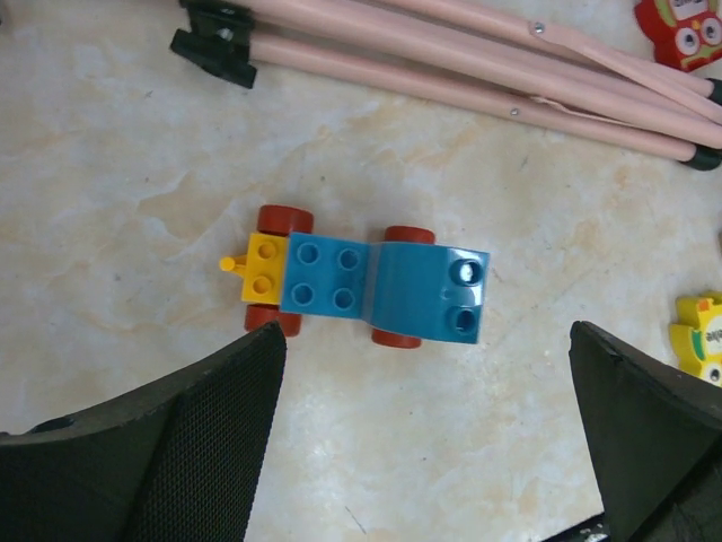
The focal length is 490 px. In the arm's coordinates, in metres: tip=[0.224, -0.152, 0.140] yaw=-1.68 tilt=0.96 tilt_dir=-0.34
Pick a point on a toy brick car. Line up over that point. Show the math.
Toy brick car: pixel (404, 282)
Where the gripper would land: (415, 331)
Gap right in the image ≈ -0.002 m
Gap up in the image ≈ 0.016 m
Image right, in the arm's axes = (cos(yaw), sin(yaw)) = (cos(-1.68), sin(-1.68)) = (-0.109, -0.994)
Image up, in the arm's axes = (-sin(yaw), cos(yaw)) = (0.994, -0.109)
Move = gap right * image right + gap up * image up = -0.002 * (-0.109, -0.994) + 0.016 * (0.994, -0.109) = (0.016, 0.000) m
Goal = tip + move = (0.224, -0.152) + (0.016, 0.000) = (0.240, -0.152) m
Distance to move = sqrt(0.016^2 + 0.000^2) = 0.016 m
Lined up before the move (within 0.02 m)? 0.016 < 0.02, so yes
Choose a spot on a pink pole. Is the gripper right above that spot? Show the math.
Pink pole: pixel (348, 22)
Where the gripper would land: (415, 331)
Gap right in the image ≈ -0.016 m
Gap up in the image ≈ 0.133 m
Image right, in the arm's axes = (cos(yaw), sin(yaw)) = (cos(-1.68), sin(-1.68)) = (-0.109, -0.994)
Image up, in the arm's axes = (-sin(yaw), cos(yaw)) = (0.994, -0.109)
Move = gap right * image right + gap up * image up = -0.016 * (-0.109, -0.994) + 0.133 * (0.994, -0.109) = (0.134, 0.001) m
Goal = tip + move = (0.224, -0.152) + (0.134, 0.001) = (0.358, -0.151) m
Distance to move = sqrt(0.134^2 + 0.001^2) = 0.134 m
Lined up (within 0.02 m)? 0.134 >= 0.02, so no
